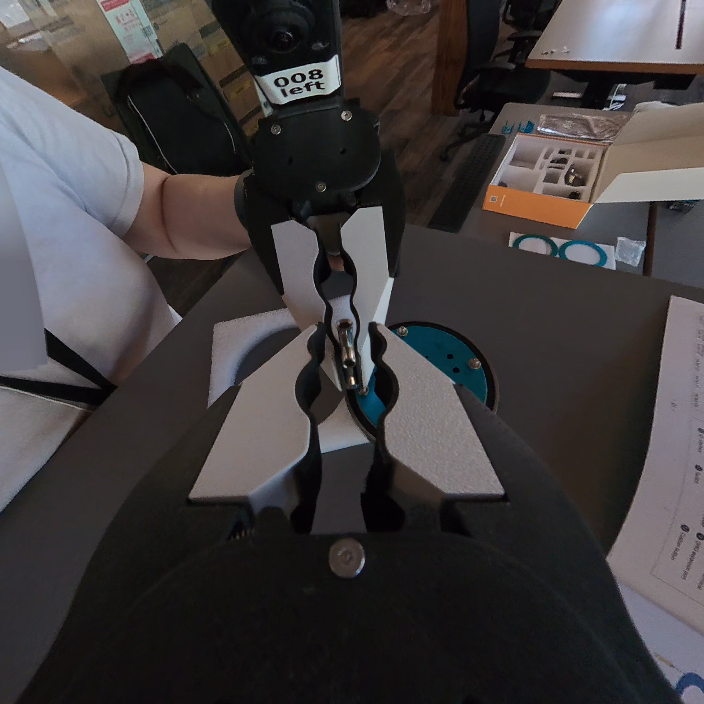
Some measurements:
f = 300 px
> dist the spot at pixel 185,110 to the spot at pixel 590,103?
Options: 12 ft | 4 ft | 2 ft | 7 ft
7 ft
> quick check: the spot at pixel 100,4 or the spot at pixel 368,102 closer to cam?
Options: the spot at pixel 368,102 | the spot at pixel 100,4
the spot at pixel 100,4
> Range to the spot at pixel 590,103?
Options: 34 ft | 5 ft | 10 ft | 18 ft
5 ft
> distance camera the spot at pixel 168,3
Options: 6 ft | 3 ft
6 ft
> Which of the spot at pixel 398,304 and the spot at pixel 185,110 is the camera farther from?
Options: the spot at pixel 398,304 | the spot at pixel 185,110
the spot at pixel 185,110
